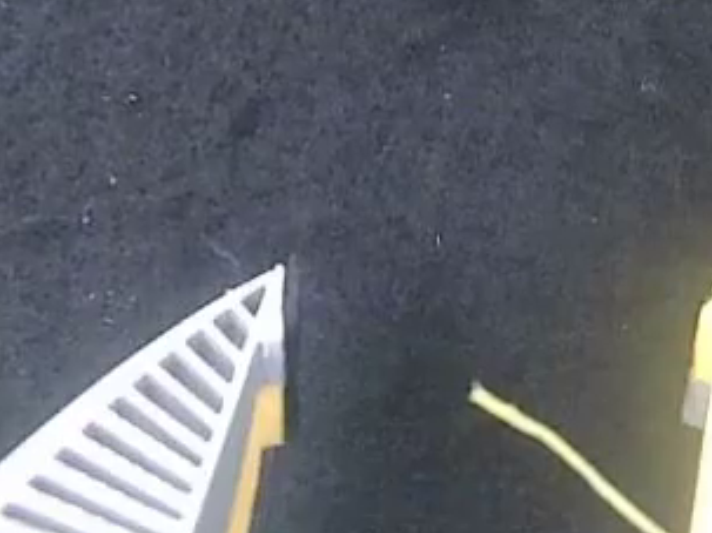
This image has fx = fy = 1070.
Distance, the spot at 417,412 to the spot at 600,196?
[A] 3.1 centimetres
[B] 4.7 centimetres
B
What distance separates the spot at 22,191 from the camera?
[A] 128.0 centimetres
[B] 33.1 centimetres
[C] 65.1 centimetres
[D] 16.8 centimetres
D
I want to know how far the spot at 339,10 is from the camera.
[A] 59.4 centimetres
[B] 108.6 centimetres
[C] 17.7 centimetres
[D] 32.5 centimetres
C
